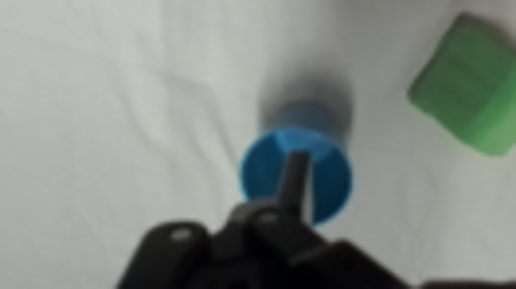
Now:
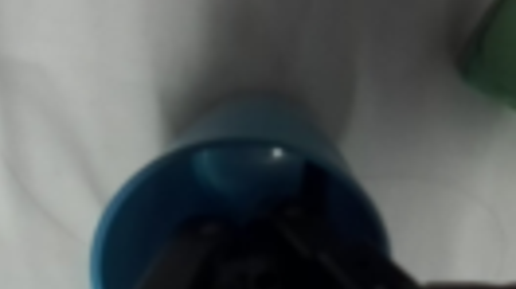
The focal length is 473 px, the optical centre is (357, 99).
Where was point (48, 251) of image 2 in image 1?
[200, 174]
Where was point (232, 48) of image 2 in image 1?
[295, 81]
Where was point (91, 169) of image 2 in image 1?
[224, 135]
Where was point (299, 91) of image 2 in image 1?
[327, 103]
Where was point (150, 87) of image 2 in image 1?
[255, 97]
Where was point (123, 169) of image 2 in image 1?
[239, 136]
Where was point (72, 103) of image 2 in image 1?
[219, 103]
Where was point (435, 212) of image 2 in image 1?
[396, 171]
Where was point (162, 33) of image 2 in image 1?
[263, 72]
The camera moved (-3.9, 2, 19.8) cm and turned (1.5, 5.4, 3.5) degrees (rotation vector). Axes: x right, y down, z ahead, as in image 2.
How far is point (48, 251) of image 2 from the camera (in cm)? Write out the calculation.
In image 1: (200, 174)
Lens distortion: small
With the camera's turn undone = (200, 174) rotated by (-1.5, -5.4, -3.5) degrees = (153, 201)
Parallax in x = 153 − 48 = 105 px
Pixels from centre = 153 − 357 = -204 px
Depth = (focal length × move right − pixels from centre × move ahead) / parallax = (473 × (-3.9) − (-204) × 19.8) / 105 = (-1844.7 − (-4039.2)) / 105 = 2194.5 / 105 = 20.9 cm
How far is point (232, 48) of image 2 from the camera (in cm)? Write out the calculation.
In image 1: (295, 81)
Lens distortion: small
With the camera's turn undone = (295, 81) rotated by (-1.5, -5.4, -3.5) degrees = (248, 98)
Parallax in y = 98 − 48 = 50 px
Pixels from centre = 98 − 99 = -1 px
Depth = (focal length × move down − pixels from centre × move ahead) / parallax = (473 × 2 − (-1) × 19.8) / 50 = (946 − (-19.8)) / 50 = 965.8 / 50 = 19.3 cm
